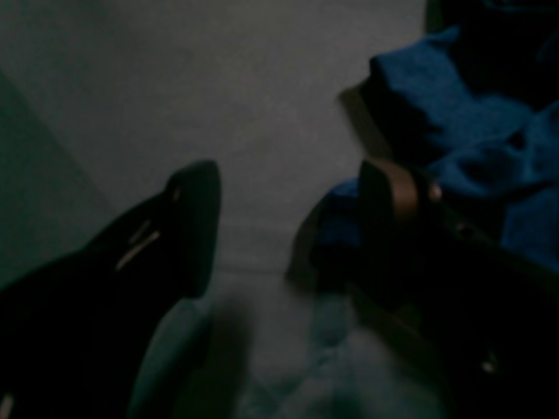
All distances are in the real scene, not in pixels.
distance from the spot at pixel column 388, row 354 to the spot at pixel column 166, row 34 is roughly 186 mm
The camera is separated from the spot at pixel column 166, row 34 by 142 mm.
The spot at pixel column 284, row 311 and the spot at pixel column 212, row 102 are 102 mm apart.
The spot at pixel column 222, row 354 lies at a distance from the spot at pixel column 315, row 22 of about 165 mm.
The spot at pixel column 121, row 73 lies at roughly 136 mm from the camera.
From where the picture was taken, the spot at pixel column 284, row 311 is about 149 mm away.
